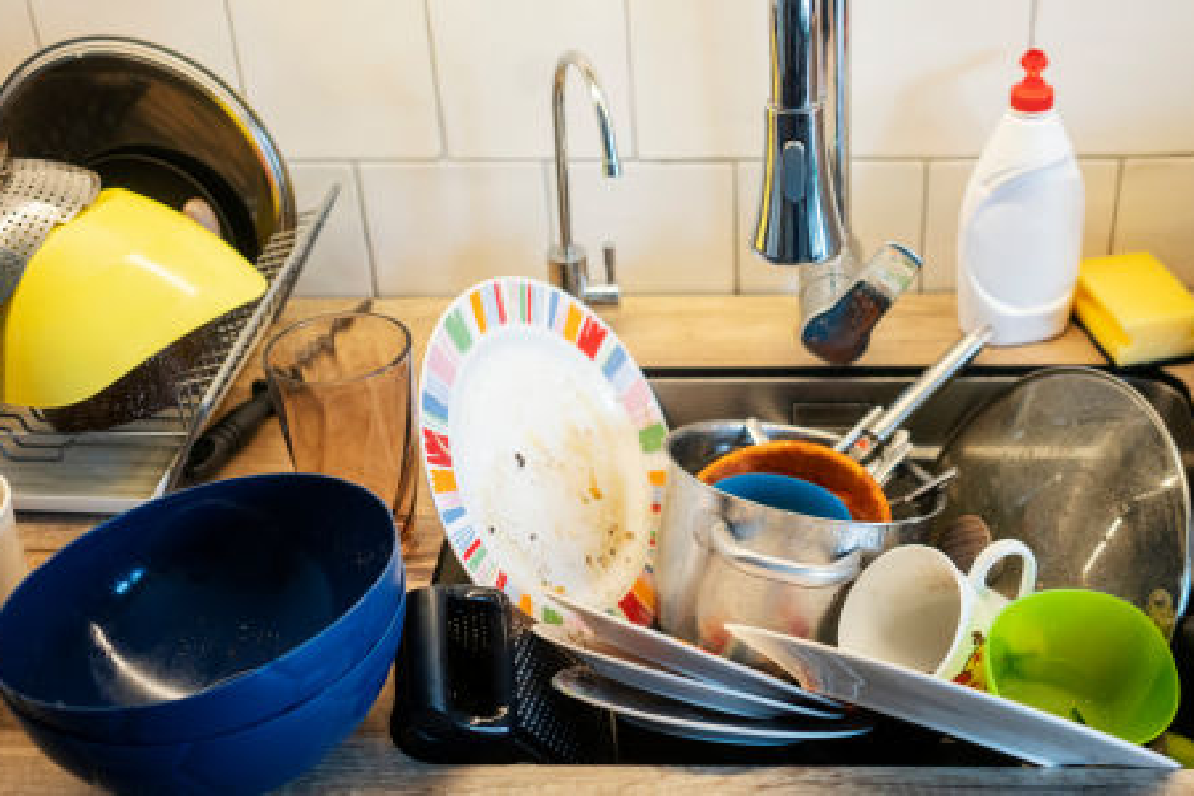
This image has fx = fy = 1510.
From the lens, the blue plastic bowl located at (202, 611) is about 873 millimetres away.
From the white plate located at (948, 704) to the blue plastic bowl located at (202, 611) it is 429 millimetres.
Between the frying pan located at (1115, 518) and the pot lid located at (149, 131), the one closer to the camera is the frying pan.
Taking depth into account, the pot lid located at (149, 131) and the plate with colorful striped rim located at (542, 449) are 410 millimetres apart.
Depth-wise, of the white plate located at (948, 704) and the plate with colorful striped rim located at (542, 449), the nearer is the white plate.
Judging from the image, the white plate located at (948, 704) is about 247 millimetres long.
